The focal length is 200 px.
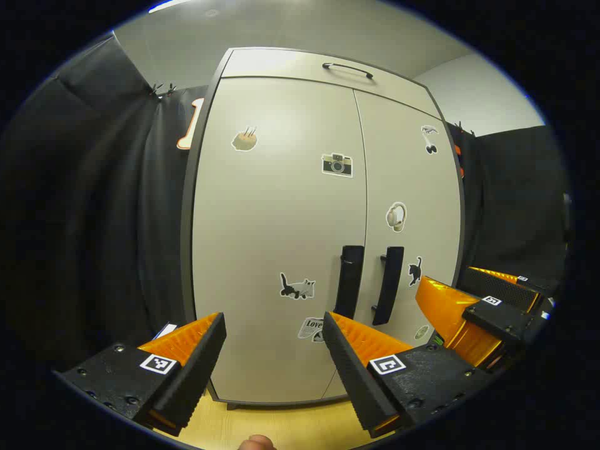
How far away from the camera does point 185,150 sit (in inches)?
25.53

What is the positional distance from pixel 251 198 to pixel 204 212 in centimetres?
7.0

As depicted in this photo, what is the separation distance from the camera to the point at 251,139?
26.7cm

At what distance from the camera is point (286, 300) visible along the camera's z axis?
0.897 ft

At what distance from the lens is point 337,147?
289 millimetres

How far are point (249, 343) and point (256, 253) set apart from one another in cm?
17.6

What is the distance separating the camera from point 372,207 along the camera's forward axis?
29.4 centimetres

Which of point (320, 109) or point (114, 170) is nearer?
point (320, 109)

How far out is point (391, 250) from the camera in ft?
0.822

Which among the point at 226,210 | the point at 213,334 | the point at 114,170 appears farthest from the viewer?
the point at 114,170

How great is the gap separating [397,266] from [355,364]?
0.212 metres

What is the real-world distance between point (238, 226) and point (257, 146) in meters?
0.136

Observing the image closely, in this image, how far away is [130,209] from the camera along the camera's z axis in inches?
22.01

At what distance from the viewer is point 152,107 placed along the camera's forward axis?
0.562m

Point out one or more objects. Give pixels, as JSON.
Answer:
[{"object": "pale wooden floor", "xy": [275, 425]}]

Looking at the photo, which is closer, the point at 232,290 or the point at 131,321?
the point at 232,290

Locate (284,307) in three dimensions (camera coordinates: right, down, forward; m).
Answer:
(-0.020, 0.140, 0.273)

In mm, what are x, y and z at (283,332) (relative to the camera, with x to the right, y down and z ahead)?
(-21, 192, 273)
